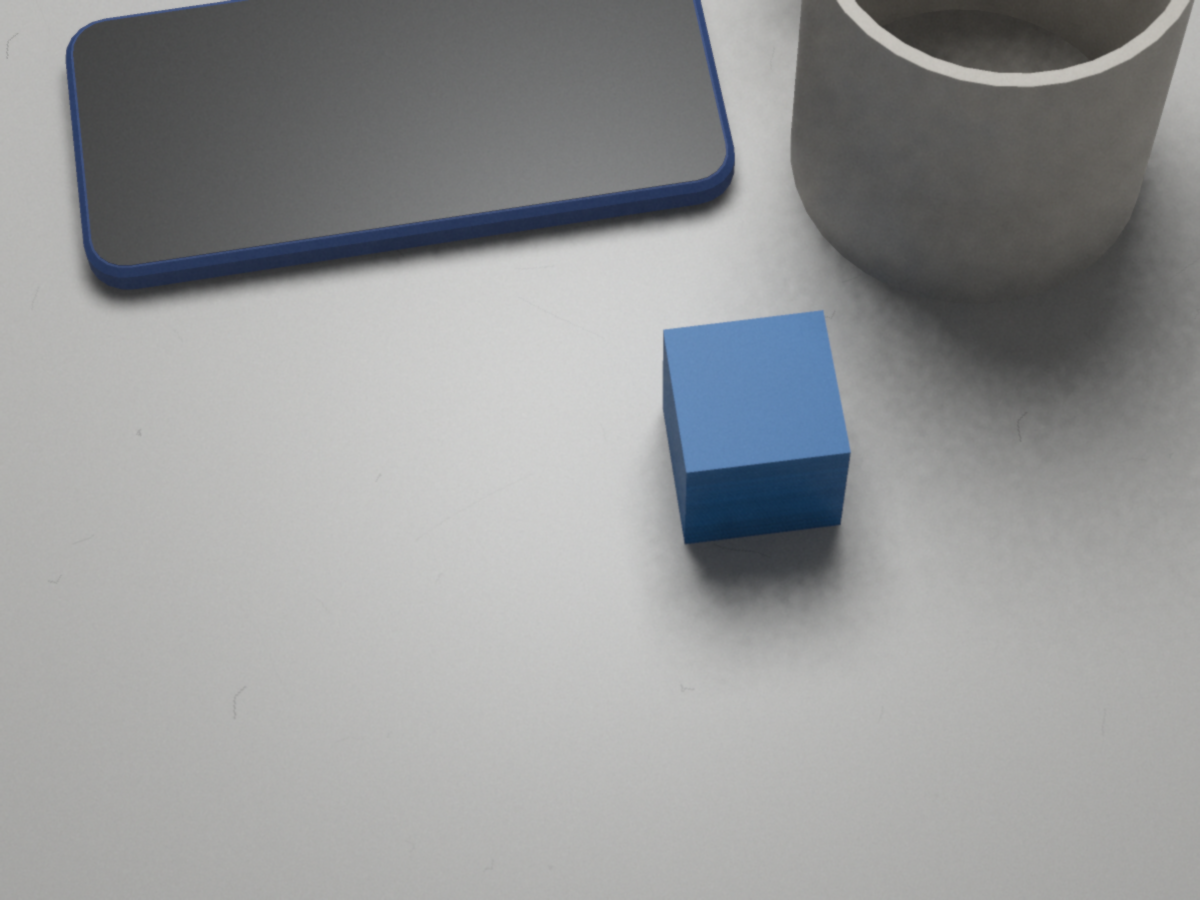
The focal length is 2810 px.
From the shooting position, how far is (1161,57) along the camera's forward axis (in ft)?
1.78

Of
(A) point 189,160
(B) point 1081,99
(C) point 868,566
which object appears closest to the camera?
(B) point 1081,99

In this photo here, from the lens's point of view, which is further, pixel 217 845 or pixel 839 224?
pixel 839 224

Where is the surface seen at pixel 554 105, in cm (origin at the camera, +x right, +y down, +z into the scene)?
(-1.0, -7.5, 61.5)

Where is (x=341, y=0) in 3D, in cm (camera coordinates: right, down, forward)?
(-5.8, -10.1, 62.9)

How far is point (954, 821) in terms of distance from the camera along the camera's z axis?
0.55 meters

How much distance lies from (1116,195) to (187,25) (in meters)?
0.21

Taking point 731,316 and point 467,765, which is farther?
point 731,316

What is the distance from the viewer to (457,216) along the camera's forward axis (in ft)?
1.98

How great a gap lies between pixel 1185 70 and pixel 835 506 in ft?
0.46

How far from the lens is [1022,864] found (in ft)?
1.78

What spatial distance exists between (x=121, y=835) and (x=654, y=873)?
0.10m

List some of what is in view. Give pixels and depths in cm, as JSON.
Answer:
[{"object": "block", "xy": [754, 426], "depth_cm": 55.1}]

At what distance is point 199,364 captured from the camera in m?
0.60

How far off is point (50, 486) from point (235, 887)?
9.7 centimetres

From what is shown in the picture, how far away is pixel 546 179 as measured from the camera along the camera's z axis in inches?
23.88

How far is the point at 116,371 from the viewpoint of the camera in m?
0.60

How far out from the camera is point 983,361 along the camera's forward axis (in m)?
0.59
